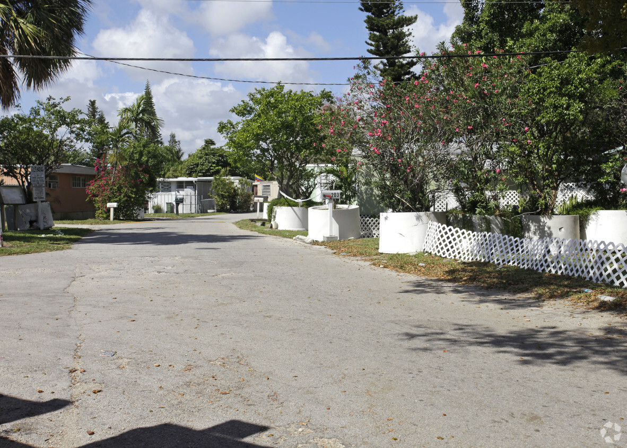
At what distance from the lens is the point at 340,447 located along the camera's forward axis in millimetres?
3572

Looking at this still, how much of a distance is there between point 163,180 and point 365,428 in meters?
46.4

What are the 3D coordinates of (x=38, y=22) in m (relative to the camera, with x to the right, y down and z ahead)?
(-8.12, -5.96, 15.35)

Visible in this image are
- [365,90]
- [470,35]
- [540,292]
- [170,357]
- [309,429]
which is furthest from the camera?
[470,35]

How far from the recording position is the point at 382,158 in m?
14.5

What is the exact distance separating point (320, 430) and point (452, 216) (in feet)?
38.6

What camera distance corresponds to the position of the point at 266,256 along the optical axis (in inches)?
555

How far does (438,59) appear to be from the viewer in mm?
14383

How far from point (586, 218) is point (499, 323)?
9491 millimetres

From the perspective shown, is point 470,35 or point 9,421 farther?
point 470,35

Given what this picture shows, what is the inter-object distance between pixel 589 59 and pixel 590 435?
12026 millimetres

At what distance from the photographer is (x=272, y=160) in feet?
82.8

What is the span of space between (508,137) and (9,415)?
12441 millimetres

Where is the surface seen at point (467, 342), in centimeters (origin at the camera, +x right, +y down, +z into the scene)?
(184, 141, 620)

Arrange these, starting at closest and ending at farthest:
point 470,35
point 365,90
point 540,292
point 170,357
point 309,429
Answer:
1. point 309,429
2. point 170,357
3. point 540,292
4. point 365,90
5. point 470,35

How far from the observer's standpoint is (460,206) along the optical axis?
51.7 feet

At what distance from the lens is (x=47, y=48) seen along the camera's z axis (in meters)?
15.5

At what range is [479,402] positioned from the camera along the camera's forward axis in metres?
4.35

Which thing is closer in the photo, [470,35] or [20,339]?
[20,339]

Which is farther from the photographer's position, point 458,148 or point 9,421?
point 458,148

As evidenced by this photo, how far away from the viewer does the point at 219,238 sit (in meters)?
19.2

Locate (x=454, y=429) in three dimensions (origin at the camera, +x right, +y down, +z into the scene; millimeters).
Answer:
(1043, 1523, 3844)

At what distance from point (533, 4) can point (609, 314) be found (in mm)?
14603
